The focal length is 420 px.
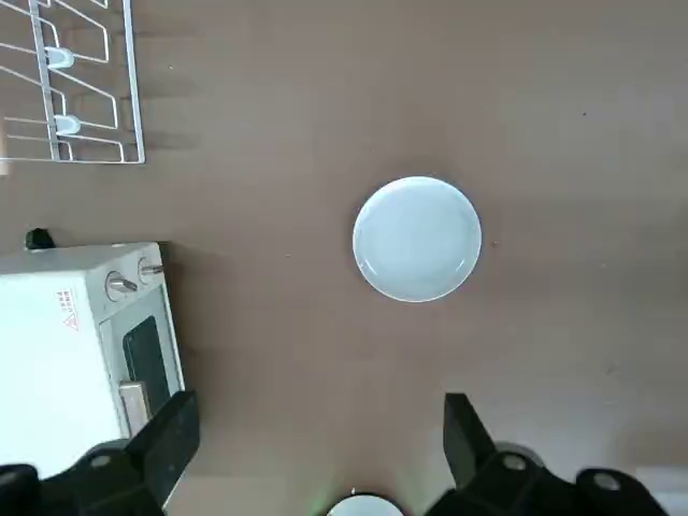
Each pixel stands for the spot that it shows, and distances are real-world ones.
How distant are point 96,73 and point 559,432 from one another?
0.91 meters

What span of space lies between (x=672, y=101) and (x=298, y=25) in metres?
0.52

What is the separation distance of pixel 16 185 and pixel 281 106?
427mm

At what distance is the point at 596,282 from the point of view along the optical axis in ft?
2.06

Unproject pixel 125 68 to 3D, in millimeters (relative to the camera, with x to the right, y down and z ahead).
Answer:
(-313, -278, 587)

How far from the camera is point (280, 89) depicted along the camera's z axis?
0.58 meters

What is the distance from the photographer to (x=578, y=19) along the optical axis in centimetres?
54.5

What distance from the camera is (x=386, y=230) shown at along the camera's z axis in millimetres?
614

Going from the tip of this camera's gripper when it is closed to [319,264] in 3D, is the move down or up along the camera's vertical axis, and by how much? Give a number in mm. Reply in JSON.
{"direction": "up", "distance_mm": 49}

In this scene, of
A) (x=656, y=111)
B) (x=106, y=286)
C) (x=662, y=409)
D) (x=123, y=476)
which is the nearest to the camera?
(x=123, y=476)

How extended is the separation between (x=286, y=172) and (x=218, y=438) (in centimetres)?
47.2

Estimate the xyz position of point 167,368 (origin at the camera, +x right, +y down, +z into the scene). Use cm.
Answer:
(-26.9, 15.7, 62.5)

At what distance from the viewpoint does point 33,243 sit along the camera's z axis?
63.1 cm

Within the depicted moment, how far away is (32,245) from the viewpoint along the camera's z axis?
632mm

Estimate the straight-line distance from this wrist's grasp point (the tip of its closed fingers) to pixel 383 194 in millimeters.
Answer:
470

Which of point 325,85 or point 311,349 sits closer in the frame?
point 325,85

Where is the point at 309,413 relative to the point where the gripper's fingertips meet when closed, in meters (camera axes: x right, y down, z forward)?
(-0.054, 0.202, 0.548)

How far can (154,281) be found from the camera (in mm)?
595

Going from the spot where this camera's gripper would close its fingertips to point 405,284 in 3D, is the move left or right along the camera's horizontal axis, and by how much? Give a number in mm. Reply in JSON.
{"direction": "right", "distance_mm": 99}

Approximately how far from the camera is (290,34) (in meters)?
0.57

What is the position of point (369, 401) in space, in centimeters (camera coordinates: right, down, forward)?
(3.9, 22.9, 69.3)

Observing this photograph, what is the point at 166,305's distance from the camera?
634 millimetres

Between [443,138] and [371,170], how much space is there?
4.36 inches

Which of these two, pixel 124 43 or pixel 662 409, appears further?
pixel 662 409

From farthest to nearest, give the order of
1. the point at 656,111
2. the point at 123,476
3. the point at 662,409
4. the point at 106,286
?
the point at 662,409 → the point at 656,111 → the point at 106,286 → the point at 123,476

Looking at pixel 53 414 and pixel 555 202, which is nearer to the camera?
pixel 53 414

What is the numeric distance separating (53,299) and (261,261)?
274 mm
